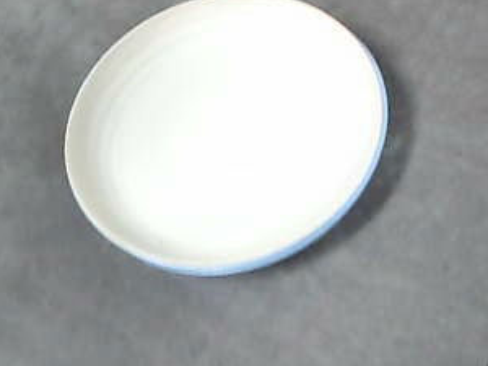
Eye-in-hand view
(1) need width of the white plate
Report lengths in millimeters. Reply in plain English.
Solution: The white plate: about 197 mm.
